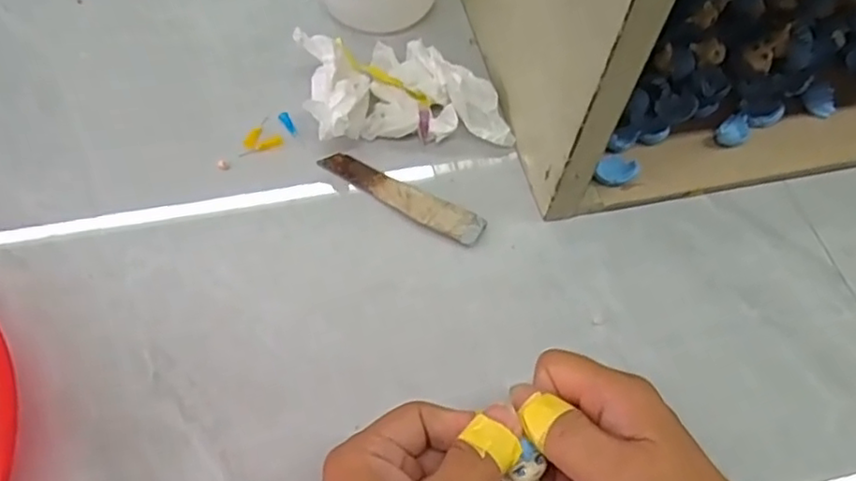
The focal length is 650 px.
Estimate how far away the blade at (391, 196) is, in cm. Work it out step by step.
Opposite edges: (319, 159), (480, 235)
Real size ≈ 11.7 cm
Size in pixels = √((480 - 319)² + (235 - 159)²) = 178 px
Depth = focal length · real size / size in pixels = 650 · 11.7 / 178 = 42.7 cm
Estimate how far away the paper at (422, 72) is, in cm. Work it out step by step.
Opposite edges: (304, 108), (501, 115)
Real size ≈ 13.7 cm
Size in pixels = √((501 - 304)² + (115 - 108)²) = 197 px
Depth = focal length · real size / size in pixels = 650 · 13.7 / 197 = 45.2 cm
